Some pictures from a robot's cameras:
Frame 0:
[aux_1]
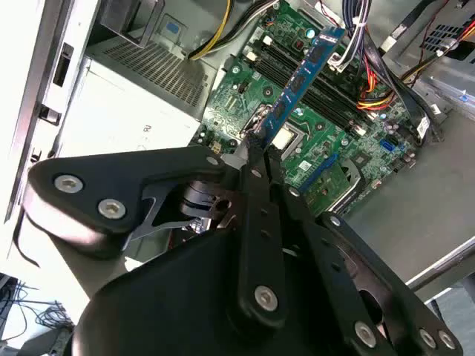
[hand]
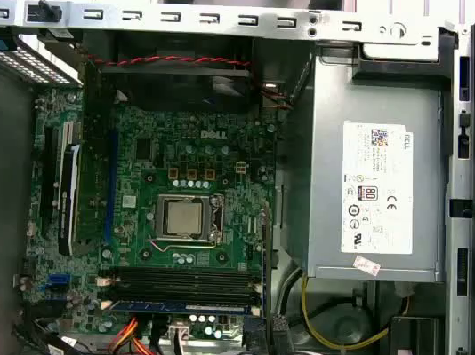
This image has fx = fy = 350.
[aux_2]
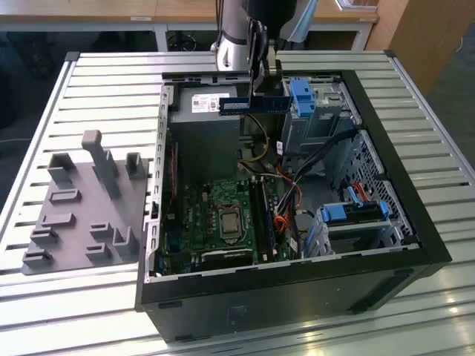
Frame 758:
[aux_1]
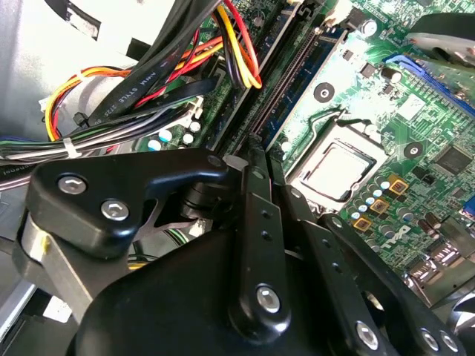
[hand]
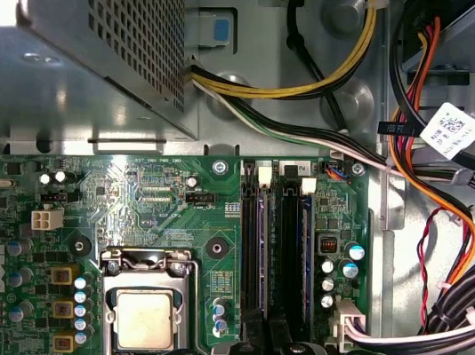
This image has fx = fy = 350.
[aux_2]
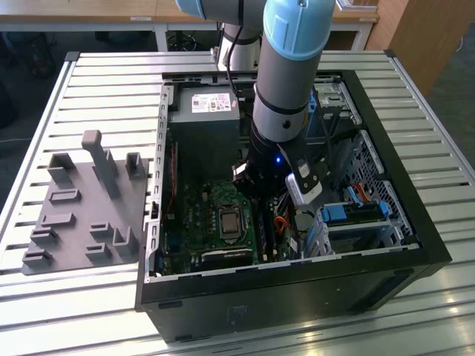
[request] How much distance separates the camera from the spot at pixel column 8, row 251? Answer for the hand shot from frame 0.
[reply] Roughly 0.326m.
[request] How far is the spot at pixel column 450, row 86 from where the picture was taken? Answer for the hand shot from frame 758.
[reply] Roughly 0.188m.
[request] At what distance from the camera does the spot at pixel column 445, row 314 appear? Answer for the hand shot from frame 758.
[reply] Close to 0.130m.
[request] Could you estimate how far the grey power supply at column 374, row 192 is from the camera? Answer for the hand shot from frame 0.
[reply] It's about 0.209m away.
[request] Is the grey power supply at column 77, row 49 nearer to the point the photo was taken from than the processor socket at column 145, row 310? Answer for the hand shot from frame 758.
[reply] yes
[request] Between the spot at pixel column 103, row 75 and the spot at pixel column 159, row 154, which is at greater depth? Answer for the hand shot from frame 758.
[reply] I think the spot at pixel column 159, row 154.
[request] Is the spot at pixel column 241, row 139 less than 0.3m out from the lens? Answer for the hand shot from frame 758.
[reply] yes
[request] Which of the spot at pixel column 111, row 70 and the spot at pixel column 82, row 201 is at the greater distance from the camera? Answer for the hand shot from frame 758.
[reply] The spot at pixel column 82, row 201 is deeper.
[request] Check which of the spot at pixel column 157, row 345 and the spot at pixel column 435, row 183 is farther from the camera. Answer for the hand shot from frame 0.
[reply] The spot at pixel column 157, row 345.
